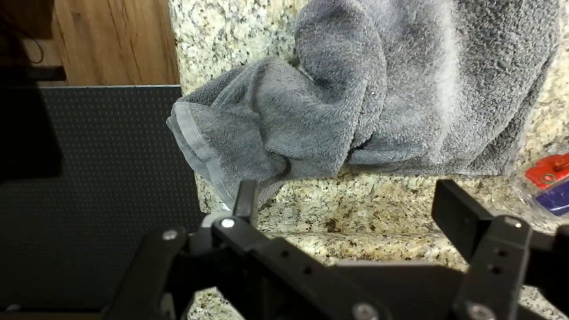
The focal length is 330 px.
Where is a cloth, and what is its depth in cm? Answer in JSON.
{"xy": [306, 120], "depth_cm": 28.9}
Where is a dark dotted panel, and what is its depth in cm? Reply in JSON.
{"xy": [119, 133], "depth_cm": 137.6}
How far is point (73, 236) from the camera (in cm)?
160.9
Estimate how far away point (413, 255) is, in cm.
38.7
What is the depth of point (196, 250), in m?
0.11
